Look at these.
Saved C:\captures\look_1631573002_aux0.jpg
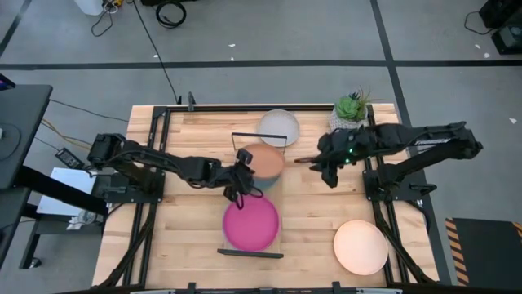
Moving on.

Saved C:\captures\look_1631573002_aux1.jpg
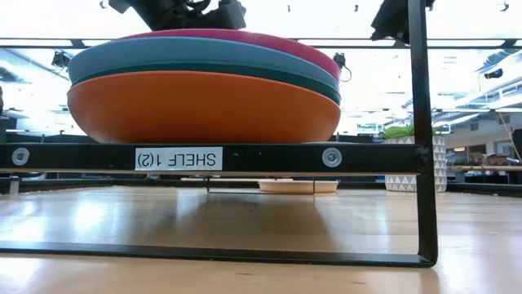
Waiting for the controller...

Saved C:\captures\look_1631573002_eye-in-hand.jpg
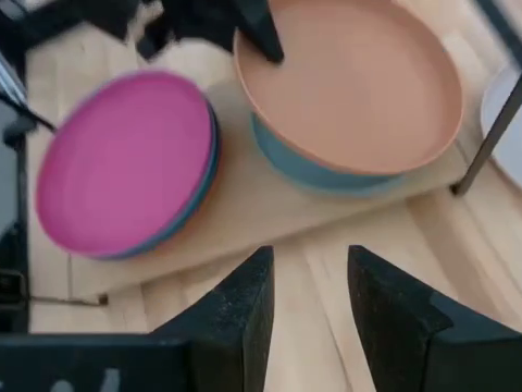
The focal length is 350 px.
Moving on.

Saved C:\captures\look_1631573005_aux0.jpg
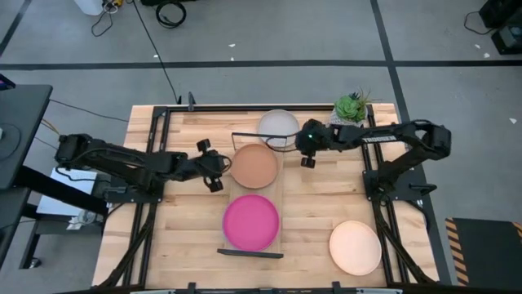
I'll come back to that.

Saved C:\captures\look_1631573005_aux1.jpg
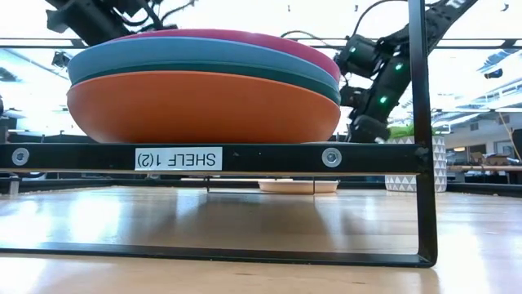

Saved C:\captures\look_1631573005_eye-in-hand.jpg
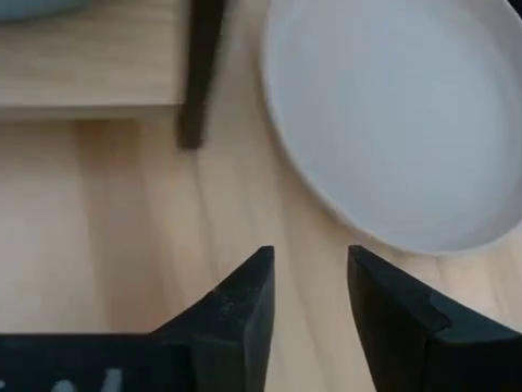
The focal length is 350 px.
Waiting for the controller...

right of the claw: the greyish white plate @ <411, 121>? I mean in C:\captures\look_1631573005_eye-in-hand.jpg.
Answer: yes
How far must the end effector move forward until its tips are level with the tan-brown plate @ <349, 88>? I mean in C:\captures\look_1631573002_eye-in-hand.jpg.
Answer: about 219 mm
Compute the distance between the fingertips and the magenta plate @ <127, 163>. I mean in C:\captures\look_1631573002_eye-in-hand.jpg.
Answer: about 313 mm
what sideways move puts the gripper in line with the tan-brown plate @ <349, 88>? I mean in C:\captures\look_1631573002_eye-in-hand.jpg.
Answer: right by 45 mm
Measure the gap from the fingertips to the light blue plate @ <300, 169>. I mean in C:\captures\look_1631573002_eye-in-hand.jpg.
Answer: about 208 mm
